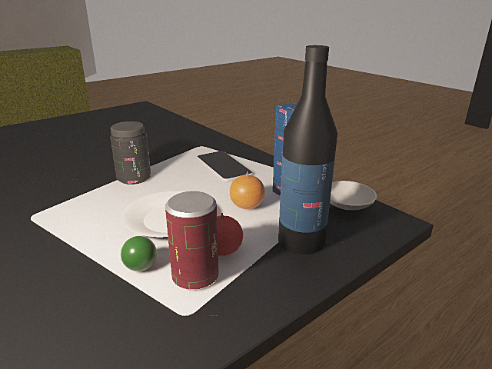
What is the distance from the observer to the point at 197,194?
1.739 ft

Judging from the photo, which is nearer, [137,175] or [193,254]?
[193,254]

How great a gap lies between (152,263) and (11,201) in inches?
14.95

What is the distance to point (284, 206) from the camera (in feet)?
1.969

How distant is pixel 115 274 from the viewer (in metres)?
0.572

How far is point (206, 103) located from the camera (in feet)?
13.262

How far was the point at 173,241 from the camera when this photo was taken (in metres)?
0.511

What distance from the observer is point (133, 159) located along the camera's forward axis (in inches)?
31.46

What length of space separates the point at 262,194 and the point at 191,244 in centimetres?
24.4

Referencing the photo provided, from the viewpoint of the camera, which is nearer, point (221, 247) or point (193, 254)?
point (193, 254)

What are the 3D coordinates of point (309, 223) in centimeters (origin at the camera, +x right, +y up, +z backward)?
(9.4, -5.8, -59.2)

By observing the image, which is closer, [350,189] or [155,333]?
[155,333]

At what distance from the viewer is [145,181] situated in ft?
2.756

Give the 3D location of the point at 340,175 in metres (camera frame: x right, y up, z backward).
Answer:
(0.595, 0.056, -2.523)

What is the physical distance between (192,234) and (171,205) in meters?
0.045

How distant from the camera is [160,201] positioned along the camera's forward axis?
0.742 m

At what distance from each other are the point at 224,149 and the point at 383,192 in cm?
156.9

